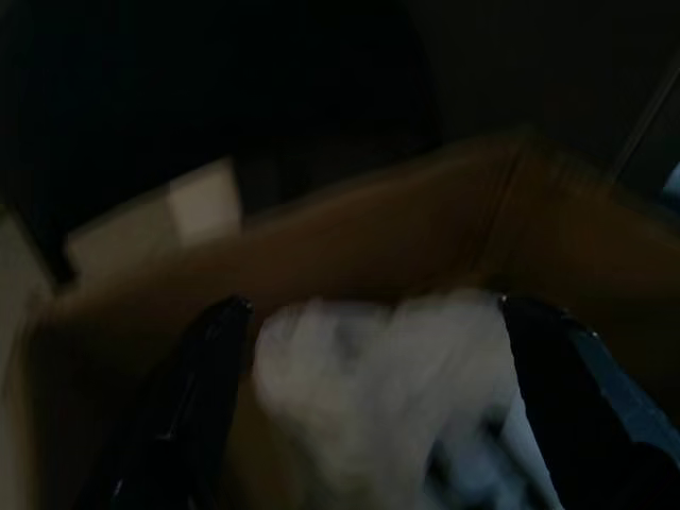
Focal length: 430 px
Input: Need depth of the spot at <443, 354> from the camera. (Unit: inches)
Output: 11.5 inches
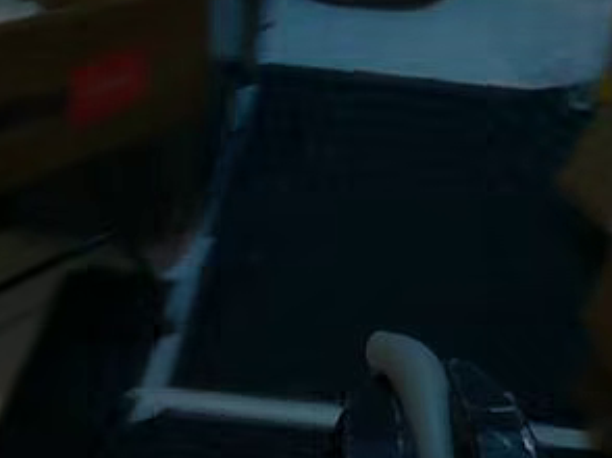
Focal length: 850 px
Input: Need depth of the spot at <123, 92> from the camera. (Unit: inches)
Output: 40.4 inches
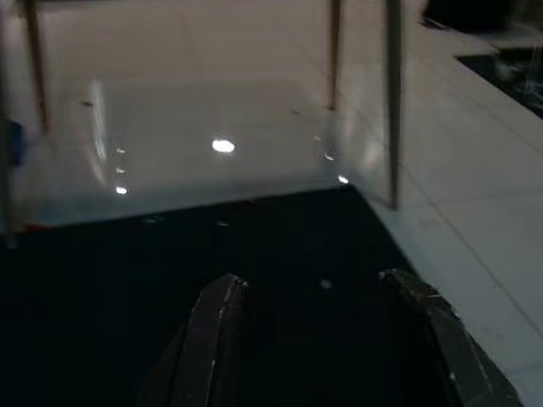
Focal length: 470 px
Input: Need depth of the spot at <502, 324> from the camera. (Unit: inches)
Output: 42.0 inches
